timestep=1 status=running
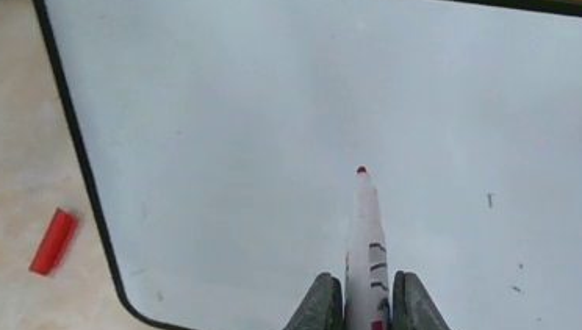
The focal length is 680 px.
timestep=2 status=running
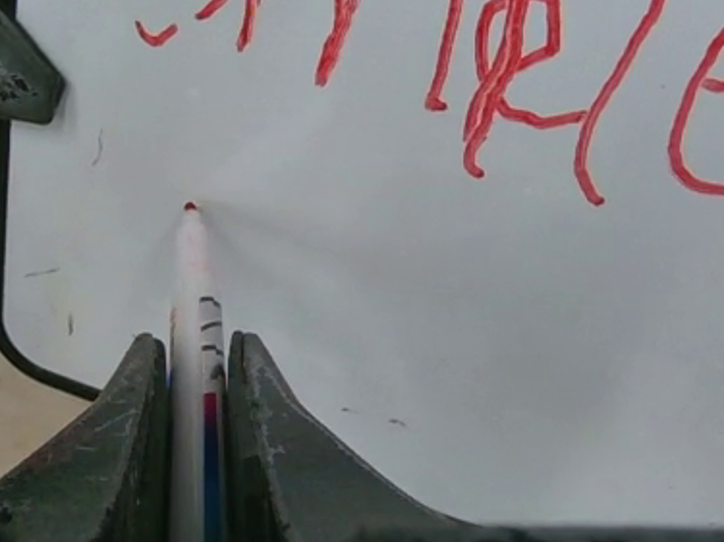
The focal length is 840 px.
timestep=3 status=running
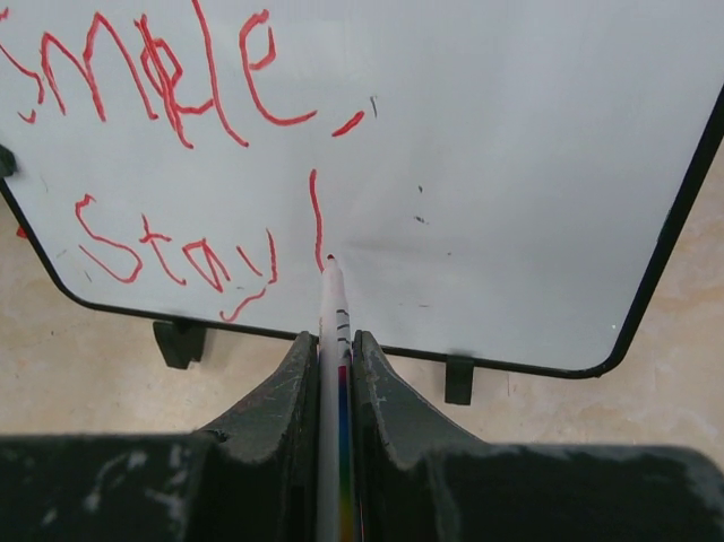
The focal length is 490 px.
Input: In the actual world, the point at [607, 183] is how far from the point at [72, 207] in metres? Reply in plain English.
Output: It comes to 0.238m.
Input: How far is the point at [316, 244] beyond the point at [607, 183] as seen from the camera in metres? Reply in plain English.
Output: by 0.046m
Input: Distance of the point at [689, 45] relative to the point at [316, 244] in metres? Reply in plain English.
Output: Looks like 0.146m.
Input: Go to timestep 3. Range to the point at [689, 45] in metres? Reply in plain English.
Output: I'd say 0.140m.
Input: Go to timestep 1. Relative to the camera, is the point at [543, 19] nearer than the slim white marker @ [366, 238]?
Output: no
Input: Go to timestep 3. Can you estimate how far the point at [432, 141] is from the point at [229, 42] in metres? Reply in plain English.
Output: Straight line: 0.079m.
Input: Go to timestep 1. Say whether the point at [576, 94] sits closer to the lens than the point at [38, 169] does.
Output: yes
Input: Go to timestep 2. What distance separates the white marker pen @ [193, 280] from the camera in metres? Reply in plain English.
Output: That's 0.165m.
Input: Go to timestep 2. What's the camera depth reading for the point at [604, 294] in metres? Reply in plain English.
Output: About 0.195m.
